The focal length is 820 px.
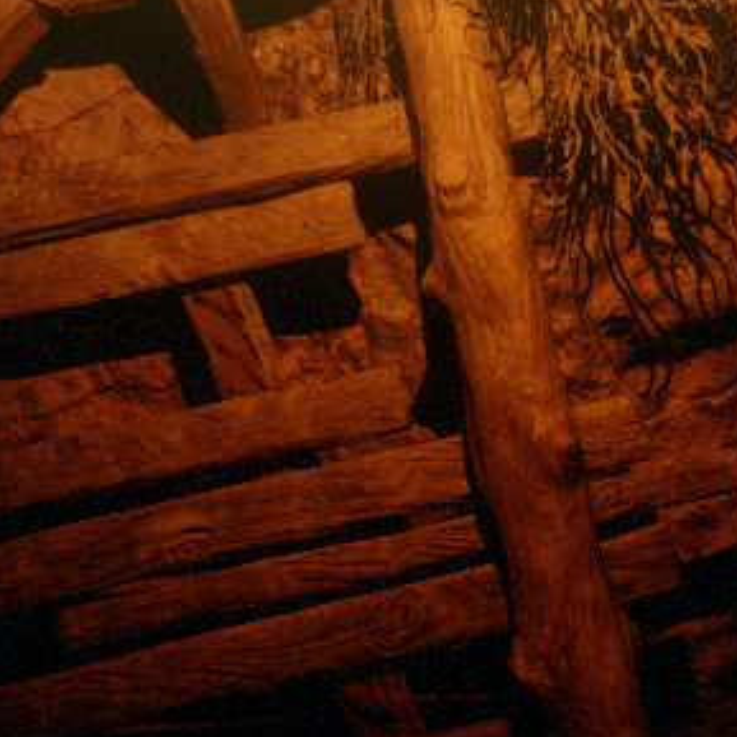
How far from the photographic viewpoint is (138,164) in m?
3.21

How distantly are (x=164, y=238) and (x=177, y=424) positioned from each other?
2.26ft

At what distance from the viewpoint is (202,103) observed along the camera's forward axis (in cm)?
357

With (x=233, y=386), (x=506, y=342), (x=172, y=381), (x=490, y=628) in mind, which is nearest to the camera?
(x=506, y=342)

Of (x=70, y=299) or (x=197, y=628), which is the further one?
(x=197, y=628)

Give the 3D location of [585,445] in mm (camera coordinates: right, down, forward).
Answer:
(819, 281, 2958)

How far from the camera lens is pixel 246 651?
306 cm

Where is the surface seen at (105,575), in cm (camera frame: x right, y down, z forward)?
(-90, 73, 314)

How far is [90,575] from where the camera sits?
10.3 feet

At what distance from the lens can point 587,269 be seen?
3.34m

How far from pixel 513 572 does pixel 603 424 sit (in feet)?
2.10

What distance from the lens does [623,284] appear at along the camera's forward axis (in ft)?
11.0

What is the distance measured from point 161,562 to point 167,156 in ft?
4.87

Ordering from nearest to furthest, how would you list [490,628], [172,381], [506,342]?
[506,342] → [490,628] → [172,381]

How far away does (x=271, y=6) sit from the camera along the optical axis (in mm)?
3420

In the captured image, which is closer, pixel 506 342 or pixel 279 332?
pixel 506 342

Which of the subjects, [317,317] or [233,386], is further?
[317,317]

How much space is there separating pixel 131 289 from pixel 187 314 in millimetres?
399

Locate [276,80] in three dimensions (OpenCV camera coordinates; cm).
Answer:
(-36, -122, 351)

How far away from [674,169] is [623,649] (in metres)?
1.89

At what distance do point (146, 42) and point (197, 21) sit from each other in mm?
657

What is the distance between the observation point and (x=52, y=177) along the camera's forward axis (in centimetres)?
324

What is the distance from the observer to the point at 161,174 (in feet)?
10.5
